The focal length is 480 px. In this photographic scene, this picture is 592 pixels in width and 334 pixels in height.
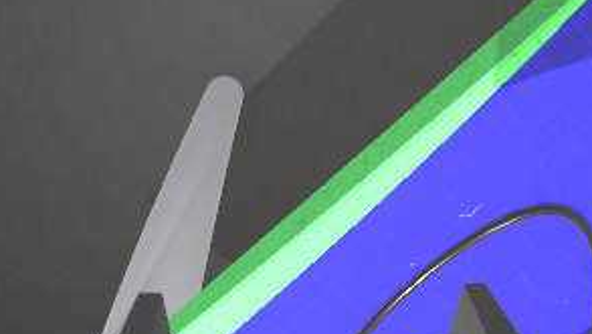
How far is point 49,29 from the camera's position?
40.85 inches

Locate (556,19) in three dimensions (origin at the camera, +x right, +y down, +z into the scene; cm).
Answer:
(11.8, -6.9, 18.9)

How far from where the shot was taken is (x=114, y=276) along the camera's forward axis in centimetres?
138.3

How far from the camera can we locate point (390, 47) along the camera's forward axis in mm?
1093

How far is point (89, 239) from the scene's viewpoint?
131.9cm

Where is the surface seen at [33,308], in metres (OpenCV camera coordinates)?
(-0.922, 0.482, 1.449)

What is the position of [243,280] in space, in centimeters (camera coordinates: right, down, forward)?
(-2.8, 6.1, 25.3)

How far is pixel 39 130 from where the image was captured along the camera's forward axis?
115.7cm

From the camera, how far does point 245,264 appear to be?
0.265 metres

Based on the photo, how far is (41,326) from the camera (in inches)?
58.68

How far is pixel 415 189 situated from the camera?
22.7 cm

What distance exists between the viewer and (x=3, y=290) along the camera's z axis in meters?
1.411
